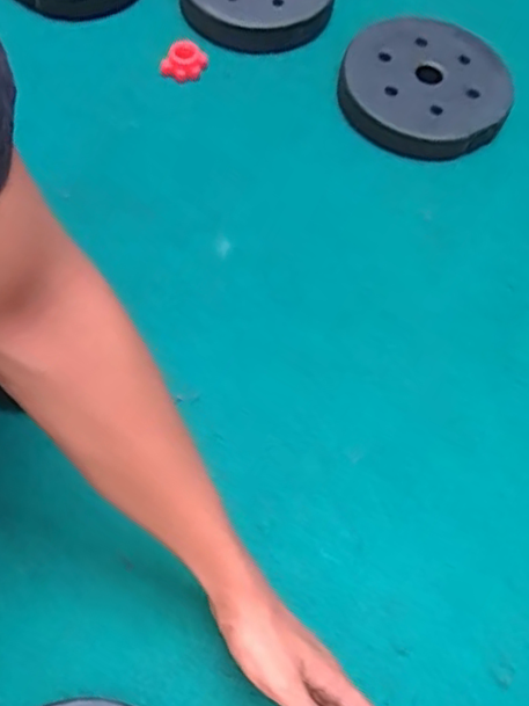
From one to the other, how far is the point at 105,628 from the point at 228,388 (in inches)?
9.12

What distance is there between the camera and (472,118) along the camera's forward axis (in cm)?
78.3

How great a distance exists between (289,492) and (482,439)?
7.18 inches

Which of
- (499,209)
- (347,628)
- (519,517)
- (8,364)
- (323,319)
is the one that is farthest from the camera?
(499,209)

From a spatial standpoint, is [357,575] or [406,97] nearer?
[357,575]

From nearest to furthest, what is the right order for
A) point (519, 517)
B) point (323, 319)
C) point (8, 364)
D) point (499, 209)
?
point (8, 364), point (519, 517), point (323, 319), point (499, 209)

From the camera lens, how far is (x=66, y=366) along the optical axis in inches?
13.81

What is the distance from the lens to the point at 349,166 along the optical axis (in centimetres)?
78.5

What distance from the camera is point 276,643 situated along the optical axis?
42.8 cm

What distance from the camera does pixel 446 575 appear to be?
572mm

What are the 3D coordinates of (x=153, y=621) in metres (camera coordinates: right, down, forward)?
(-0.086, 0.209, 0.518)

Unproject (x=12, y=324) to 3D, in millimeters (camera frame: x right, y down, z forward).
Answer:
(-121, -14, 328)

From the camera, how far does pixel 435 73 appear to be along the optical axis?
809mm

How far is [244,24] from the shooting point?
82.7cm

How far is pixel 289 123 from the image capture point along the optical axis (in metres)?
0.80

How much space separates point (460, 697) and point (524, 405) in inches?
10.58

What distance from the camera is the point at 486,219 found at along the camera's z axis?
2.522ft

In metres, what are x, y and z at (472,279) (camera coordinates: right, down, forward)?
(0.201, -0.068, 0.724)

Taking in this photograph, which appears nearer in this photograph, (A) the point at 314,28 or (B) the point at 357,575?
(B) the point at 357,575

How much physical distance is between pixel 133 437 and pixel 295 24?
614mm

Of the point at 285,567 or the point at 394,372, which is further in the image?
the point at 394,372

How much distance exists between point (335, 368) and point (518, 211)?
27.9cm

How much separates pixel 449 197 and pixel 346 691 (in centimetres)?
52.1
